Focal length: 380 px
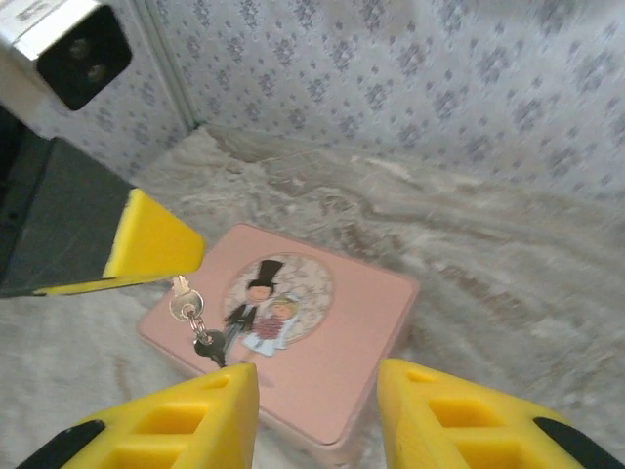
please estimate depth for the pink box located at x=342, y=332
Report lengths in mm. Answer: 350 millimeters or so.
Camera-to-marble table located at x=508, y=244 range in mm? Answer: Maybe 500 millimeters.
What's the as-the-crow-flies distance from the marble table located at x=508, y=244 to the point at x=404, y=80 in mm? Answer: Best guess: 293 millimeters.
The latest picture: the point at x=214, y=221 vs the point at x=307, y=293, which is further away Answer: The point at x=214, y=221 lies farther out.
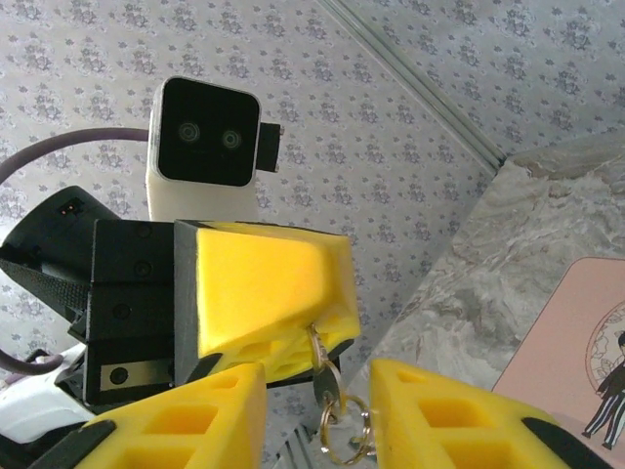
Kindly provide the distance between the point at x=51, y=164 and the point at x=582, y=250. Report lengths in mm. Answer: I get 857 millimeters.
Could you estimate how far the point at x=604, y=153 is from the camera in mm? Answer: It's roughly 582 millimeters from the lens.
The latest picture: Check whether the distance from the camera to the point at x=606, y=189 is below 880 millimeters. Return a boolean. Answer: true
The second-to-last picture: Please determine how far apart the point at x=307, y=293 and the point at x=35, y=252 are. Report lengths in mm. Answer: They're about 277 millimeters apart.
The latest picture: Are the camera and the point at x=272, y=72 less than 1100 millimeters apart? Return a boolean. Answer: true
